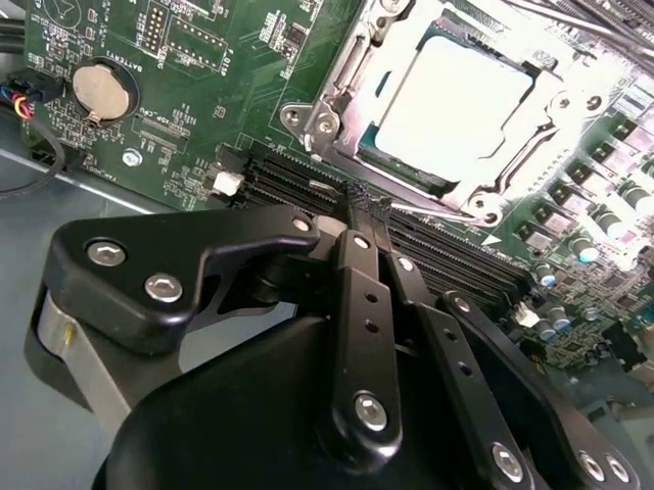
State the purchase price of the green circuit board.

Can't tell from the photo.

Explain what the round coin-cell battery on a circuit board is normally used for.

It keeps the clock and settings powered when the computer is off.

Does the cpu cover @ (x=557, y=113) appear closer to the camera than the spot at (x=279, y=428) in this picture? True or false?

false

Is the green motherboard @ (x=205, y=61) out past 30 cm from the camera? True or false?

false

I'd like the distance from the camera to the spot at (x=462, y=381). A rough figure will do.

8 cm

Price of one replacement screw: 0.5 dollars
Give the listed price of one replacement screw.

One replacement screw is listed at 0.5 dollars.

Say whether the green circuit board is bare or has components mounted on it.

Components mounted on it.

